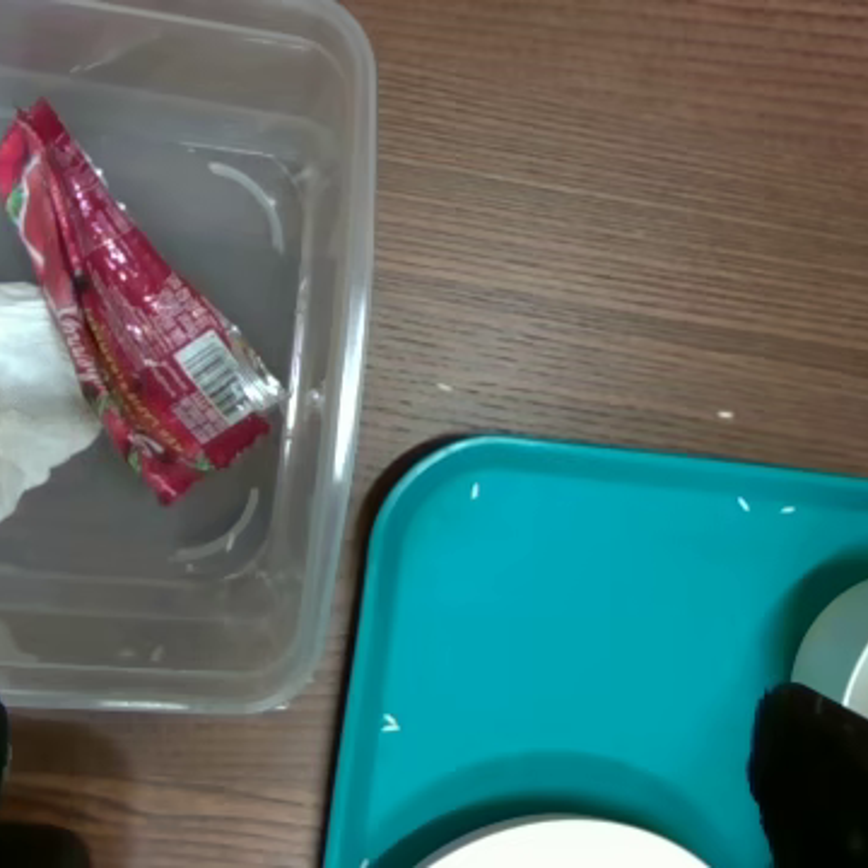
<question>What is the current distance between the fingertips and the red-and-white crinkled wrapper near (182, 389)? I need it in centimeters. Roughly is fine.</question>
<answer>roughly 20 centimeters</answer>
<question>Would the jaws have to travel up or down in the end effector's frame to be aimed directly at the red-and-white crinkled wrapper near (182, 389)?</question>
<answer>down</answer>
